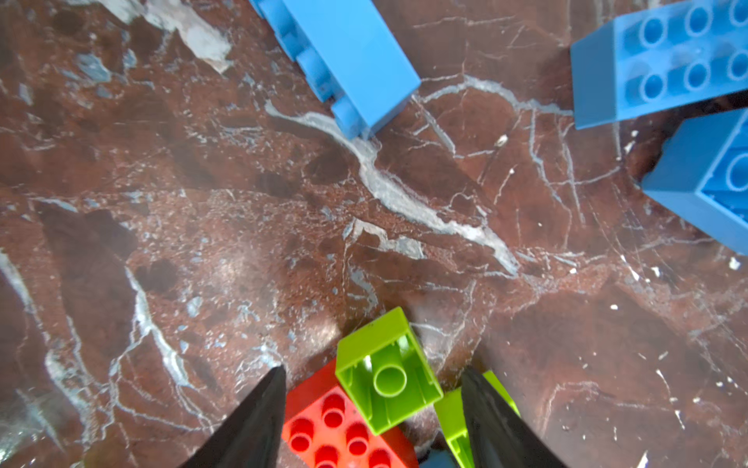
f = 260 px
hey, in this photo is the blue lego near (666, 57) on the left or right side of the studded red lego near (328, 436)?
right
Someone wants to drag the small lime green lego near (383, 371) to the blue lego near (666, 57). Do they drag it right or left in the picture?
right
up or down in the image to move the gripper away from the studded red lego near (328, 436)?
up
